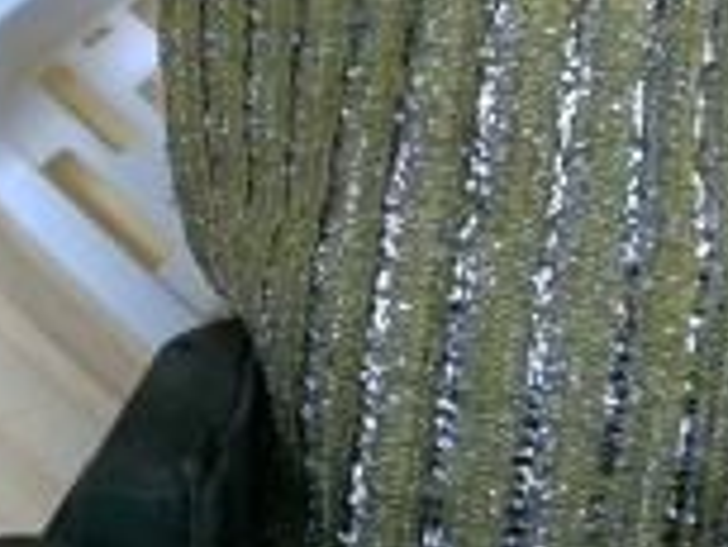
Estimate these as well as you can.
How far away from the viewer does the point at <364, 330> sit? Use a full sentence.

The range from the camera to the point at <364, 330> is 7.9 cm.

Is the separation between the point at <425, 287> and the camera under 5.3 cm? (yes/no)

no

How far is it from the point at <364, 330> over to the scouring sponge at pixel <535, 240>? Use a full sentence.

A string stretched from the point at <364, 330> to the scouring sponge at pixel <535, 240> would measure 1.5 cm.

